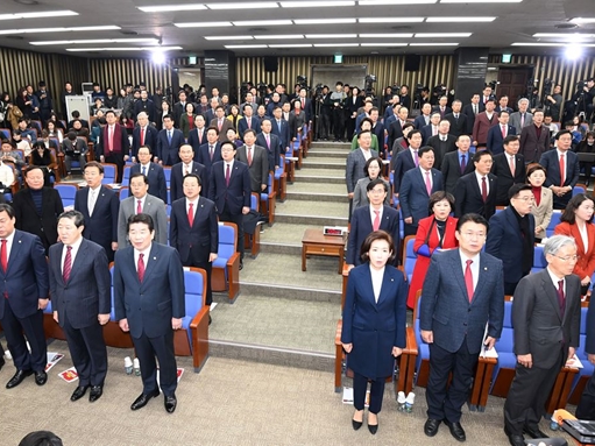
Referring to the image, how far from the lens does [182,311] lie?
124 inches

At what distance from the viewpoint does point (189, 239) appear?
411cm

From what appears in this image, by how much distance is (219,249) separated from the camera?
15.7 ft

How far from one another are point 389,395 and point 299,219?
3.58 m

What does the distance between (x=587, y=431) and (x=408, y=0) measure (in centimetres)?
627

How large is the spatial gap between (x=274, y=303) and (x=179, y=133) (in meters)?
3.69

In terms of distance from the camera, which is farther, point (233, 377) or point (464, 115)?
point (464, 115)

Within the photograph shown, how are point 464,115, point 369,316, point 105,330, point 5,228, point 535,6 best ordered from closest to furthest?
1. point 369,316
2. point 5,228
3. point 105,330
4. point 535,6
5. point 464,115

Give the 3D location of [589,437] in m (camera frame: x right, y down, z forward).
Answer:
(1.07, 0.78, 1.58)

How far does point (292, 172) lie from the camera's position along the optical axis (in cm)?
819

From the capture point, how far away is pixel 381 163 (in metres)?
4.73

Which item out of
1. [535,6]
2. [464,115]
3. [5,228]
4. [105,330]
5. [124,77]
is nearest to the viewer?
[5,228]

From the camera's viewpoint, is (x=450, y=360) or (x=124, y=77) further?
(x=124, y=77)

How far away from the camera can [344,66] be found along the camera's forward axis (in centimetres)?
1451

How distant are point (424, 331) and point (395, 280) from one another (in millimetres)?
437

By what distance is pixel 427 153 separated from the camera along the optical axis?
4578 mm

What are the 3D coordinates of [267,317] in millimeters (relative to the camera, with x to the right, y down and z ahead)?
(-309, 971, 4501)

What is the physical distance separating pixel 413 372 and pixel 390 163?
4.31 metres

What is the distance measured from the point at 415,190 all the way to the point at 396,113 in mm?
4056

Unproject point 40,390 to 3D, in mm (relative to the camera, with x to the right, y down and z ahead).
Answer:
(-2058, 1342, 3529)

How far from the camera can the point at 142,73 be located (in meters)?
16.1

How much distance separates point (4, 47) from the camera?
1265cm

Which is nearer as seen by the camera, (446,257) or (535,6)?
(446,257)
